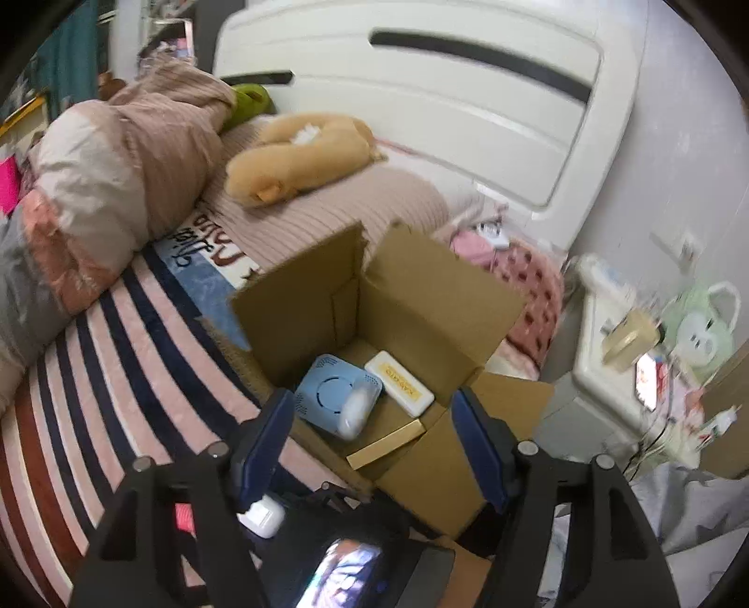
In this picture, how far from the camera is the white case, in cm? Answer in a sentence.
Along the camera's viewing axis, the white case is 31.5 cm out.

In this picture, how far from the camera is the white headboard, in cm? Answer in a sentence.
Along the camera's viewing axis, the white headboard is 48.9 cm out.

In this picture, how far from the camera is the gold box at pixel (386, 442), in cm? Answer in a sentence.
Along the camera's viewing axis, the gold box at pixel (386, 442) is 27.6 cm out.

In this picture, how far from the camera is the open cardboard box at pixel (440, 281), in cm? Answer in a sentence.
Along the camera's viewing axis, the open cardboard box at pixel (440, 281) is 25.1 cm out.

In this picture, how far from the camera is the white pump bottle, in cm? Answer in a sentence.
Along the camera's viewing axis, the white pump bottle is 28.0 cm out.

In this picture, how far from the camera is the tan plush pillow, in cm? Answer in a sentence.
Along the camera's viewing axis, the tan plush pillow is 41.3 cm out.

